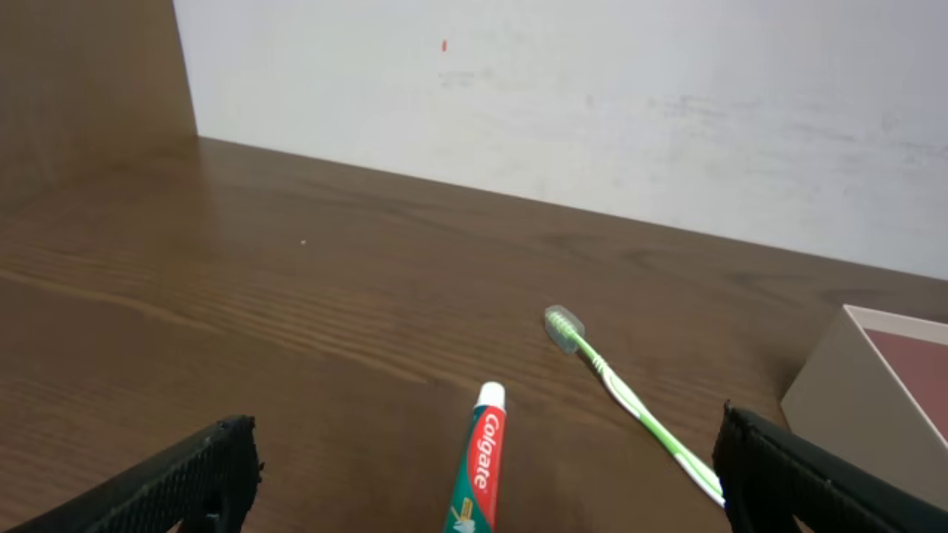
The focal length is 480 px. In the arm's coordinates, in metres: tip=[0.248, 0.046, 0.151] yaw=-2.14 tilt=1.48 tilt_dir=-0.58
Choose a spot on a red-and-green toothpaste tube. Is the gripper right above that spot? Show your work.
Red-and-green toothpaste tube: pixel (482, 436)
Going straight down, the gripper lands: below the image
Offset right in the image ~ 0.024 m
Offset up in the image ~ 0.121 m
Image right, in the arm's axes = (cos(yaw), sin(yaw)) = (cos(-2.14), sin(-2.14)) = (-0.539, -0.842)
Image up, in the arm's axes = (-sin(yaw), cos(yaw)) = (0.842, -0.539)
Move = offset right * image right + offset up * image up = 0.024 * (-0.539, -0.842) + 0.121 * (0.842, -0.539) = (0.089, -0.085) m
Target = tip + move = (0.248, 0.046) + (0.089, -0.085) = (0.337, -0.039) m
Distance to move = sqrt(0.089**2 + (-0.085)**2) = 0.123 m
Lined up (within 0.02 m)? 0.123 >= 0.02, so no
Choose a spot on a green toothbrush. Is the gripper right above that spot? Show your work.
Green toothbrush: pixel (565, 326)
Going straight down, the gripper lands: below the image
Offset right in the image ~ 0.087 m
Offset up in the image ~ 0.226 m
Image right, in the arm's axes = (cos(yaw), sin(yaw)) = (cos(-2.14), sin(-2.14)) = (-0.539, -0.842)
Image up, in the arm's axes = (-sin(yaw), cos(yaw)) = (0.842, -0.539)
Move = offset right * image right + offset up * image up = 0.087 * (-0.539, -0.842) + 0.226 * (0.842, -0.539) = (0.143, -0.195) m
Target = tip + move = (0.248, 0.046) + (0.143, -0.195) = (0.391, -0.149) m
Distance to move = sqrt(0.143**2 + (-0.195)**2) = 0.242 m
Lined up (within 0.02 m)? 0.242 >= 0.02, so no
